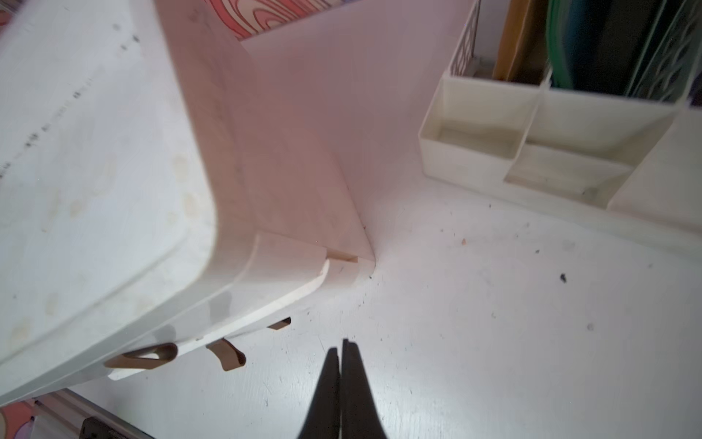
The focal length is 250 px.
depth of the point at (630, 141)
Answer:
That's 20.7 cm.
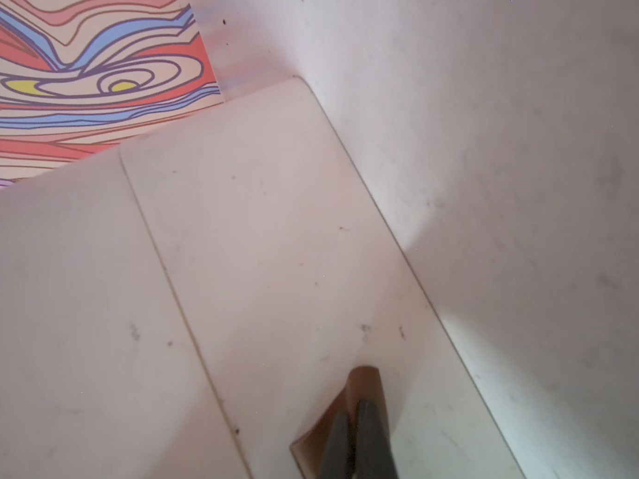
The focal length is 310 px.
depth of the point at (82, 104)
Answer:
That's 49.8 cm.
